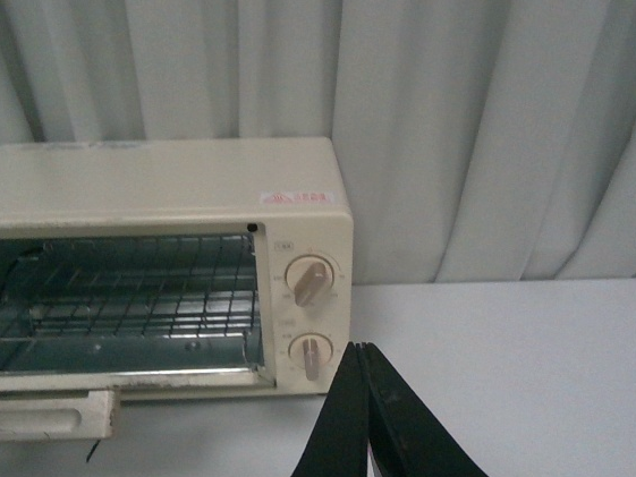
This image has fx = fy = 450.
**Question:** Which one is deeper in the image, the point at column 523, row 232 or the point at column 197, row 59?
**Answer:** point at column 523, row 232

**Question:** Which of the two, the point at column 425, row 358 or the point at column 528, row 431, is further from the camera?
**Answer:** point at column 425, row 358

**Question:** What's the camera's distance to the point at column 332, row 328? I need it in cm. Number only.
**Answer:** 36.6

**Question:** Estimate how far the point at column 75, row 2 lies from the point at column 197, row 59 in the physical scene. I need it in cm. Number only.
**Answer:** 12.1

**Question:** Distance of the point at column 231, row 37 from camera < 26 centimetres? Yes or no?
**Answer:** No

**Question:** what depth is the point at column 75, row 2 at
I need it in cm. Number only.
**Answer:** 42.0

